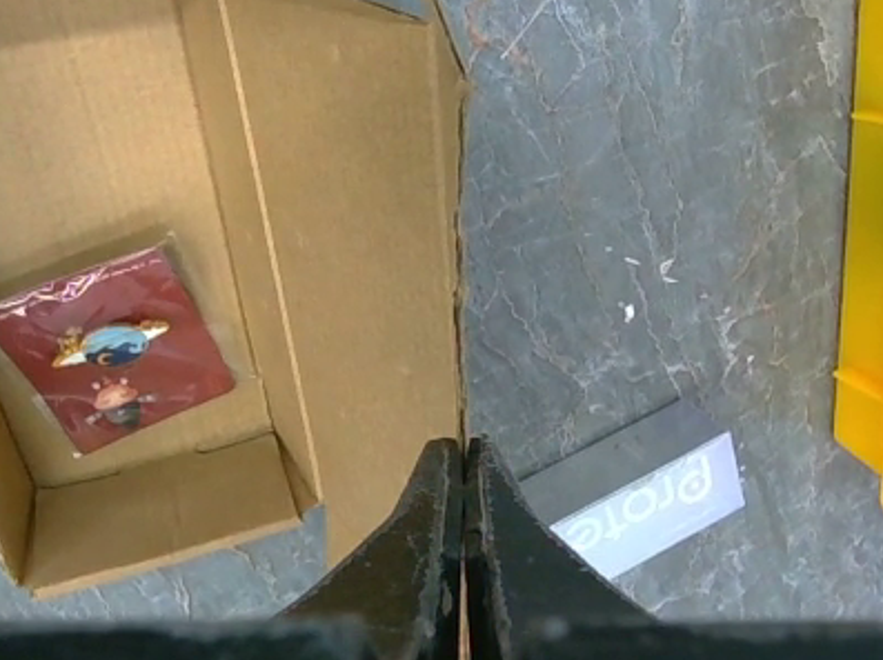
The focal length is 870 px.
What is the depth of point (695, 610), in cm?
46.4
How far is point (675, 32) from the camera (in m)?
0.335
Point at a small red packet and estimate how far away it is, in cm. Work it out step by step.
Location: (110, 341)
Edges: (33, 381), (196, 310)
Size in pixels = √((196 − 33)² + (381 − 310)²) = 178 px
True size ≈ 5.7 cm
Distance = focal length × true size ÷ size in pixels = 870 × 5.7 ÷ 178 = 27.9 cm
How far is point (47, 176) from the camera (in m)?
0.268
